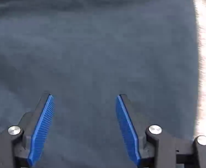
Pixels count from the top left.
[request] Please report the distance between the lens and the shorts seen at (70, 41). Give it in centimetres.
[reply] The estimated depth of the shorts seen at (70, 41) from the camera is 18.6 centimetres.
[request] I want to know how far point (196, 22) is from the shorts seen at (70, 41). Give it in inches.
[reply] Point (196, 22) and the shorts seen at (70, 41) sit about 6.0 inches from each other.
